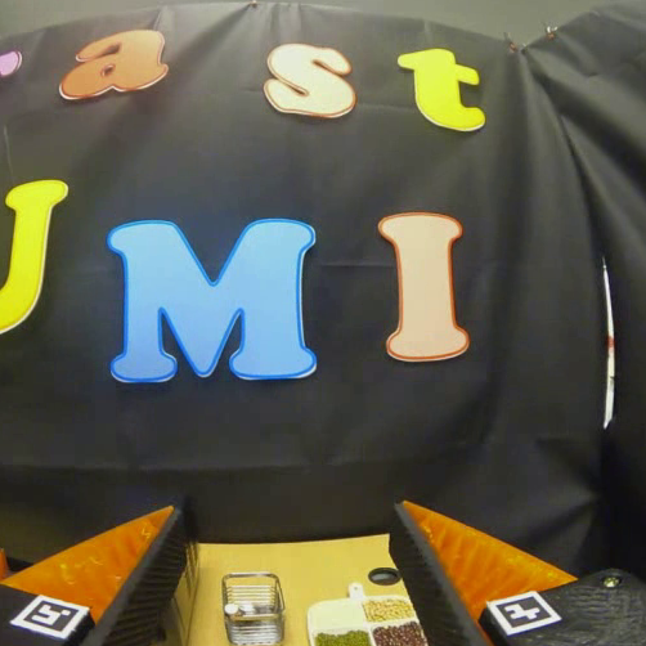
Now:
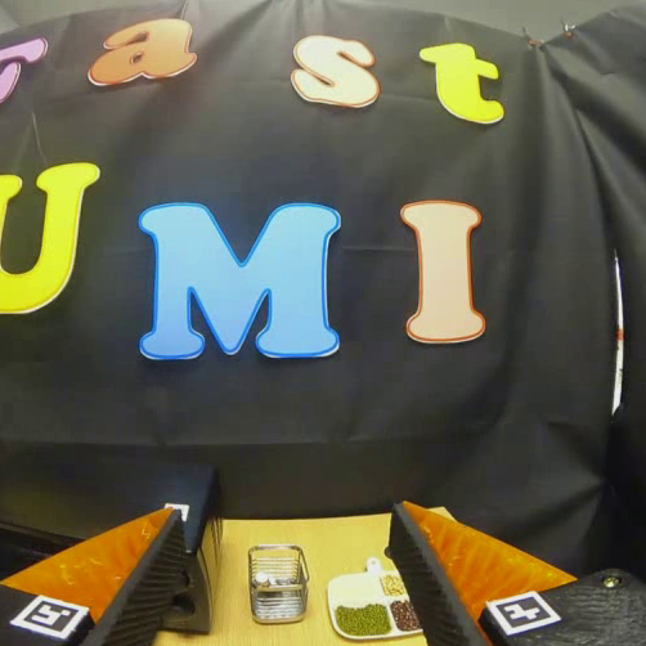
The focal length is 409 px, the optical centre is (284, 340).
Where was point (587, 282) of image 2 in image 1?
[575, 292]
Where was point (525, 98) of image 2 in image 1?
[507, 103]
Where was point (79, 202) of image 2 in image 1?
[47, 221]
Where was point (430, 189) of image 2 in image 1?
[409, 201]
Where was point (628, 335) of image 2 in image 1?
[619, 345]
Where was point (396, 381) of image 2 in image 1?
[377, 401]
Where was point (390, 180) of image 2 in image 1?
[367, 192]
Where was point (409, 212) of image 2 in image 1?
[388, 226]
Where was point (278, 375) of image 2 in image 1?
[253, 397]
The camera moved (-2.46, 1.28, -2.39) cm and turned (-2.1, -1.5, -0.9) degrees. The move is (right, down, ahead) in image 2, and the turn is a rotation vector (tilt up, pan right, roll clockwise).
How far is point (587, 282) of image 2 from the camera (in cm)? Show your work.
In image 1: (575, 292)
Lens distortion: too large to triangulate
Estimated depth ≈ 64.6 cm
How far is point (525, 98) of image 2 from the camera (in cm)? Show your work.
In image 1: (507, 103)
Lens distortion: too large to triangulate
Estimated depth ≈ 65.6 cm
